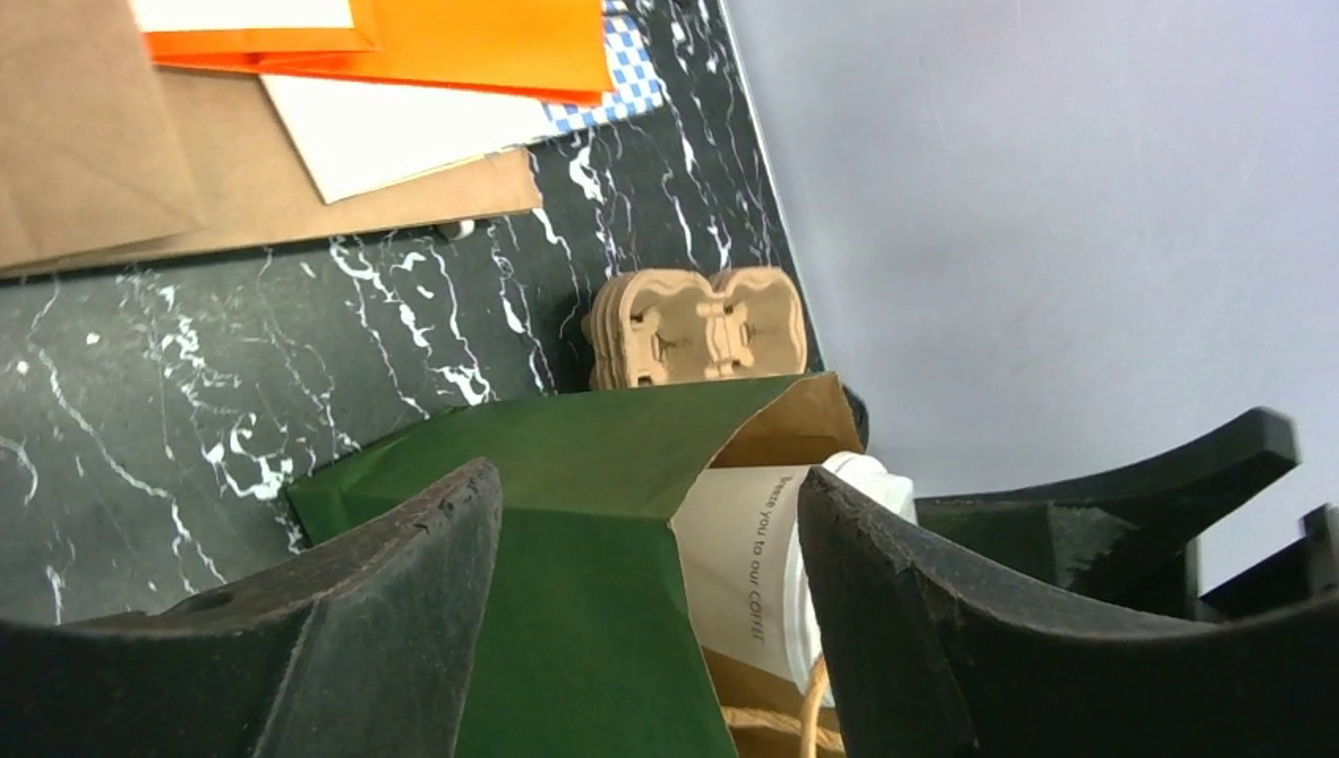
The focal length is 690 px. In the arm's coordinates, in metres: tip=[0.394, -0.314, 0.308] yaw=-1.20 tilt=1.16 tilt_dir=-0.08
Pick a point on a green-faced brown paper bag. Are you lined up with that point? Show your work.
Green-faced brown paper bag: pixel (592, 679)
Going straight down, the gripper lands at: (252, 453)
Offset right in the picture ≈ 0.046 m
Offset up in the picture ≈ -0.073 m
Picture right, in the arm's axes = (cos(yaw), sin(yaw)) = (cos(-1.20), sin(-1.20)) = (0.362, -0.932)
Picture up, in the arm's axes = (-sin(yaw), cos(yaw)) = (0.932, 0.362)
Move = offset right × picture right + offset up × picture up = 0.046 × (0.362, -0.932) + (-0.073) × (0.932, 0.362) = (-0.051, -0.069) m
Goal = tip + move = (0.394, -0.314) + (-0.051, -0.069) = (0.343, -0.383) m
Length of the move = √((-0.051)² + (-0.069)²) = 0.086 m
Lined up (within 0.02 m)? 0.086 ≥ 0.02, so no
